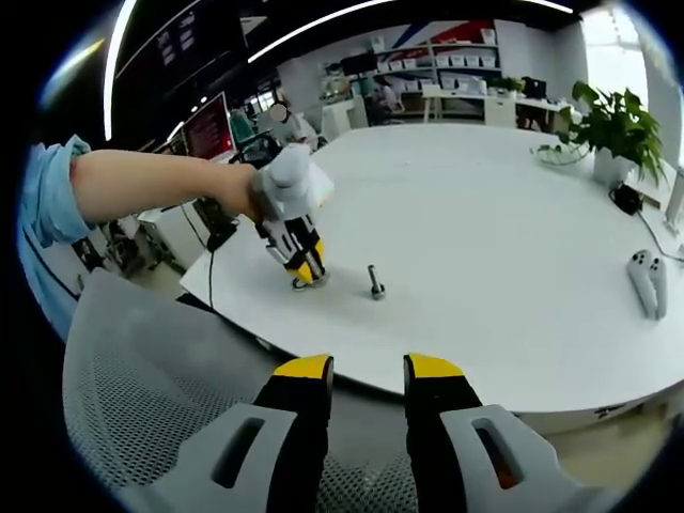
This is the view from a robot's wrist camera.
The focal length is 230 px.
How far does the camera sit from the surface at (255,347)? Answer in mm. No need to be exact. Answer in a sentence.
The camera is 315 millimetres from the surface at (255,347).
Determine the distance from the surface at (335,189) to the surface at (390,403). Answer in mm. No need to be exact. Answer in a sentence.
It's about 546 millimetres.
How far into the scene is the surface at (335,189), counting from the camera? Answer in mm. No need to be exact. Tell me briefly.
Looks like 618 millimetres.
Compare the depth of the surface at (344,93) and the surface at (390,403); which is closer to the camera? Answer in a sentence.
The surface at (390,403) is in front.
